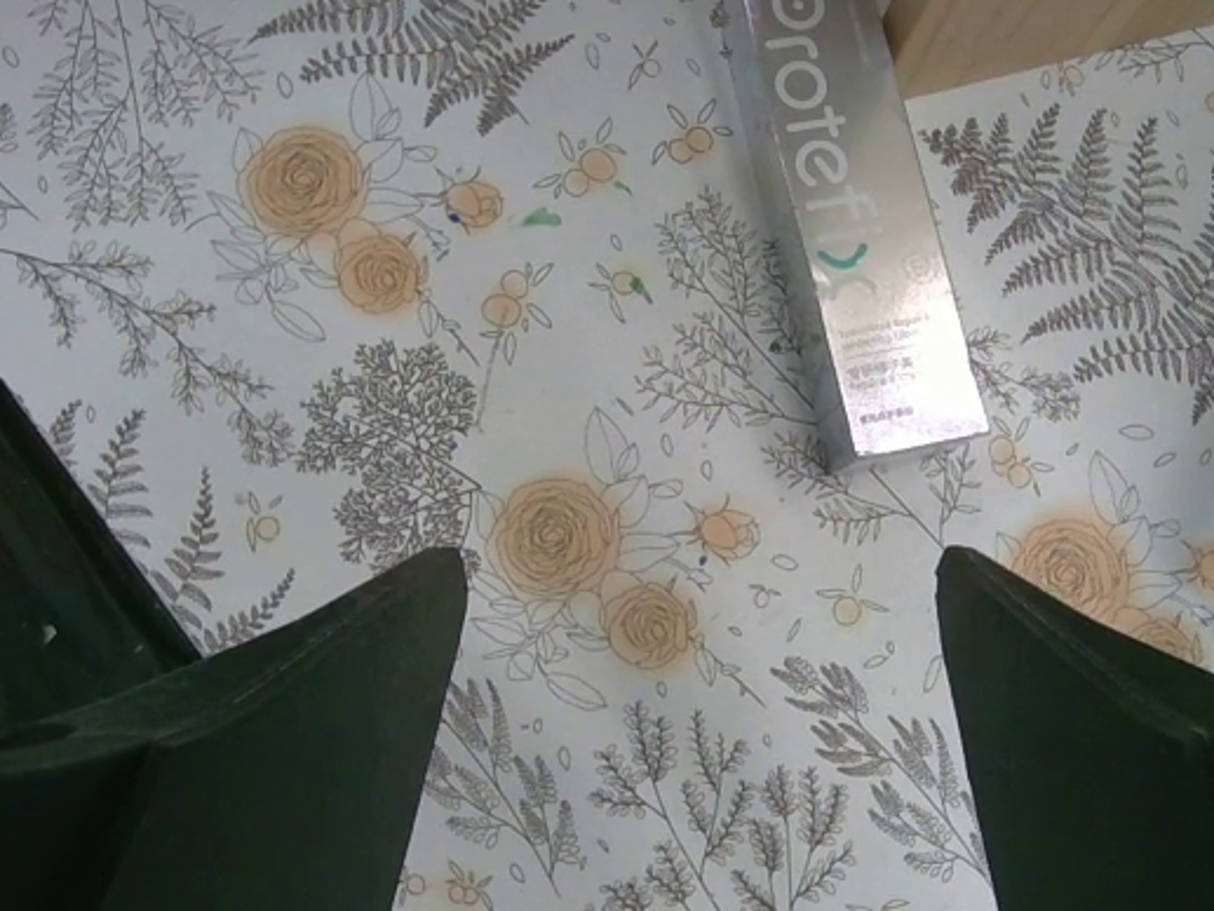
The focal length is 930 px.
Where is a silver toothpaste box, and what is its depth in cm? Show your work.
Location: (827, 130)
Endpoints: (769, 217), (922, 178)
Apparent size = √((922 - 769)² + (217 - 178)²) = 158 px
Actual size ≈ 4.9 cm
Distance = focal length × actual size / apparent size = 930 × 4.9 / 158 = 28.8 cm
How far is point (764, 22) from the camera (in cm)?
29.0
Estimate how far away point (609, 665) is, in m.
0.294
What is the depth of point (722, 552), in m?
0.302
